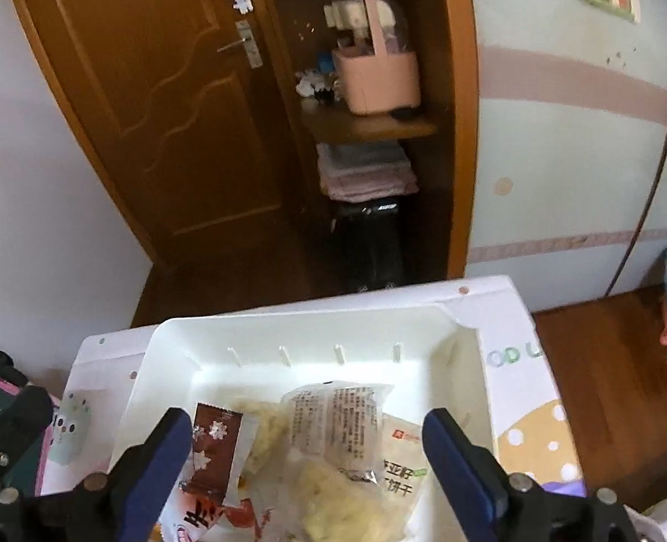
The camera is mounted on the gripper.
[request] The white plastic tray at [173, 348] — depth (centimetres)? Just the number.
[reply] 33
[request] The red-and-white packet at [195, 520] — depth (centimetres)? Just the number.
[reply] 20
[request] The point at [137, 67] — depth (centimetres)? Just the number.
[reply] 94
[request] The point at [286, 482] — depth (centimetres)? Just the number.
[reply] 24
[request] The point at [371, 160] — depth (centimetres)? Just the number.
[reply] 103
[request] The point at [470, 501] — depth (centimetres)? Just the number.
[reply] 7
